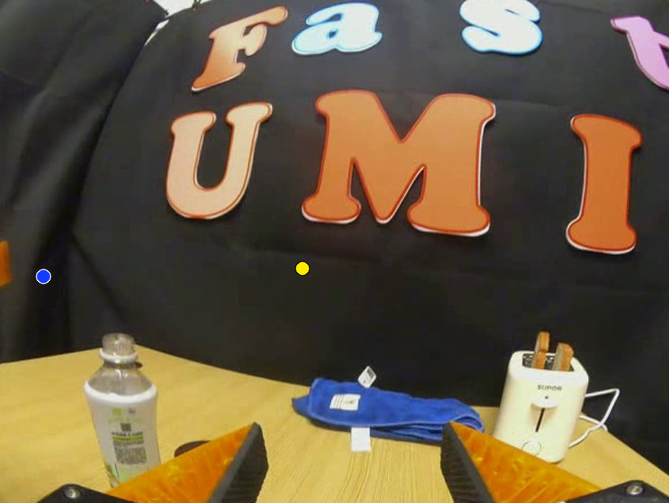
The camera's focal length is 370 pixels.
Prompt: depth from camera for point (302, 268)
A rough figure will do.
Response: about 0.71 m

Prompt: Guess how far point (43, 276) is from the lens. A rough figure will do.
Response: about 0.75 m

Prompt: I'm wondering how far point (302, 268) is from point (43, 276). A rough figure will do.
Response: about 0.74 m

